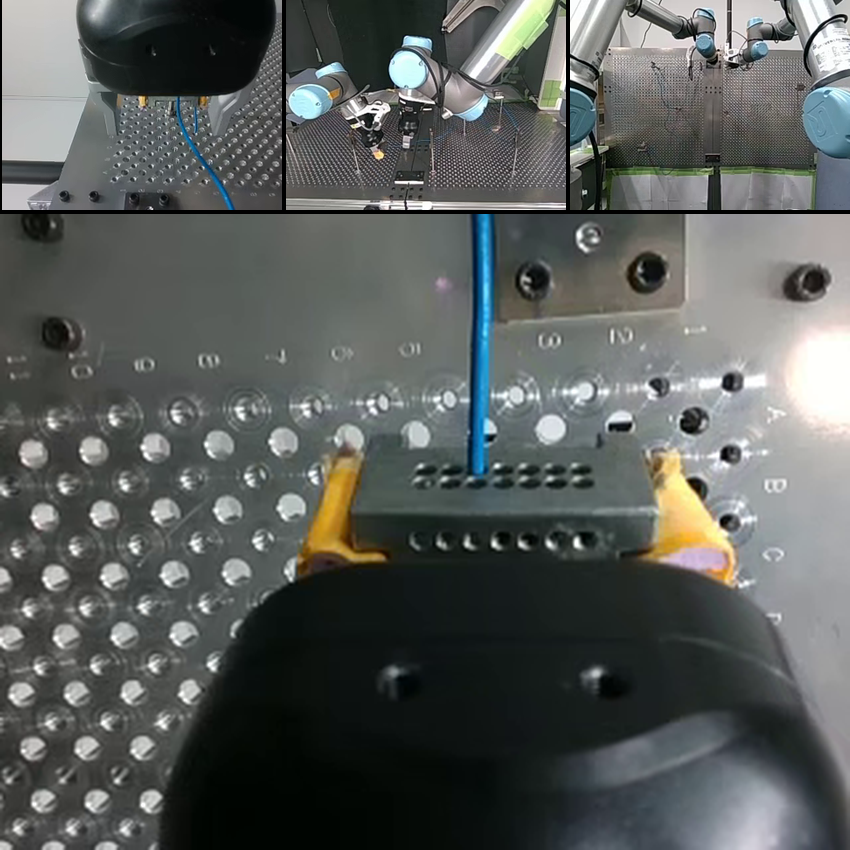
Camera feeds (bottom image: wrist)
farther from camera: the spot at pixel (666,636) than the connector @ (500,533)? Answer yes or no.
no
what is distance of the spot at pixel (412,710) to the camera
0.066 m
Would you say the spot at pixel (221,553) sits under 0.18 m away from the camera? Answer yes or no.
no
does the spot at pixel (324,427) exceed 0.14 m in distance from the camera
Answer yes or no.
yes
